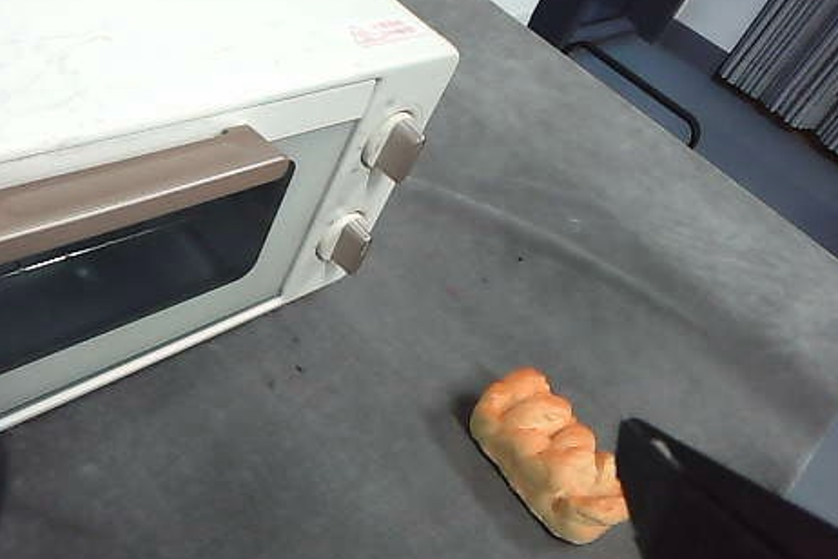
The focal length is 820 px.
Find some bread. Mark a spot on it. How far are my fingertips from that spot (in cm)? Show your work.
Where the fingertips would meet: pixel (321, 447), depth ≈ 12.3 cm
Bread: pixel (525, 425), depth ≈ 48.8 cm
Forward = object depth - fingertip depth = 48.8 - 12.3 = 36.5 cm
Right of the fingertips ≈ 12.3 cm
Down from the fingertips ≈ 7.5 cm
Total distance = √(forward² + right² + down²) = √(36.5² + 12.3² + 7.5²) = 39.2 cm
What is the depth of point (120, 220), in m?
0.284
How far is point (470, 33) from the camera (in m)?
0.955
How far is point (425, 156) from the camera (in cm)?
73.4
